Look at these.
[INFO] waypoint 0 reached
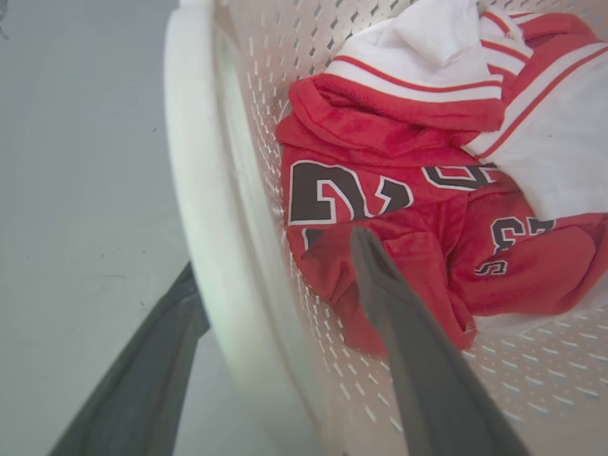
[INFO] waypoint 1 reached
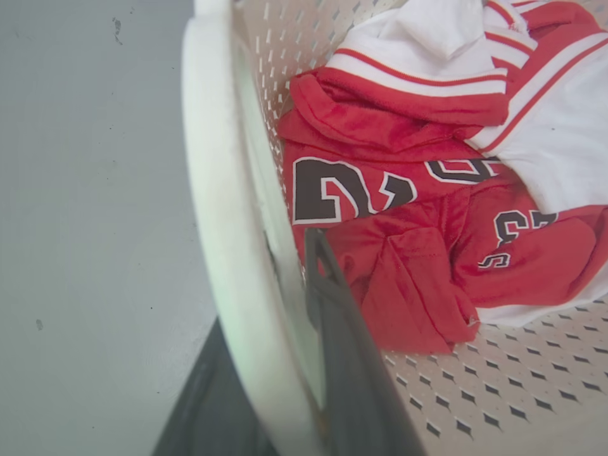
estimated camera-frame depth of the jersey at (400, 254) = 22.8 cm
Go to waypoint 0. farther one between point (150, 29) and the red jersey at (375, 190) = point (150, 29)
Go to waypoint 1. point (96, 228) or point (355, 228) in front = point (355, 228)
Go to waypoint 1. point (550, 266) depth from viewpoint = 21.6 cm
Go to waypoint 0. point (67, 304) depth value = 23.1 cm
